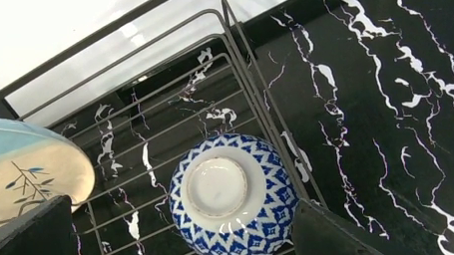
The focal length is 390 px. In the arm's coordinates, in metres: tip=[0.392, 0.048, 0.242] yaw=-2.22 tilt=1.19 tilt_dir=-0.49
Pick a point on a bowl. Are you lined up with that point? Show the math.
Bowl: at (230, 198)
Going straight down, the gripper lands at: (259, 240)
Offset right in the image ≈ -0.017 m
Offset up in the image ≈ 0.030 m
Image right, in the arm's axes = (cos(yaw), sin(yaw)) = (cos(-2.22), sin(-2.22)) = (-0.605, -0.797)
Image up, in the arm's axes = (-sin(yaw), cos(yaw)) = (0.797, -0.605)
Move = offset right · image right + offset up · image up = -0.017 · (-0.605, -0.797) + 0.030 · (0.797, -0.605) = (0.034, -0.005) m
Goal = tip + move = (0.392, 0.048) + (0.034, -0.005) = (0.426, 0.043) m
Length of the move = √(0.034² + (-0.005)²) = 0.034 m
Lined up (within 0.02 m)? 0.034 ≥ 0.02, so no
